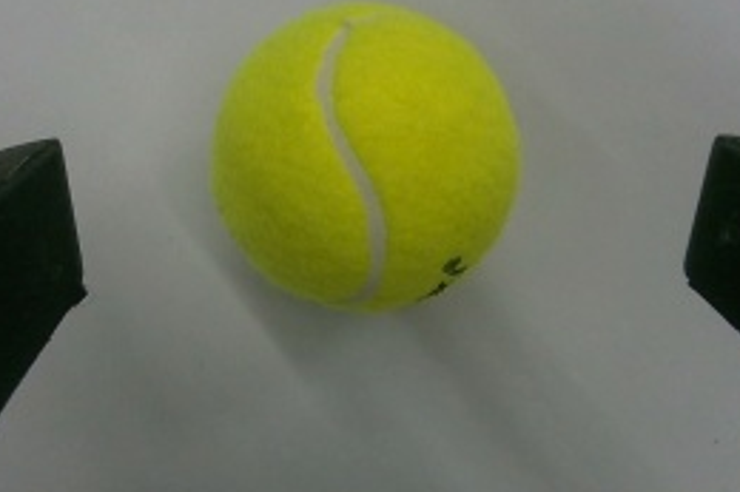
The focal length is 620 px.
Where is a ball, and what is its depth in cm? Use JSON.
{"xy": [368, 154], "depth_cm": 10.9}
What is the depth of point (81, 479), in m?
0.152
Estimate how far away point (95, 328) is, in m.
0.162
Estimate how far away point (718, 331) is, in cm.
16.5
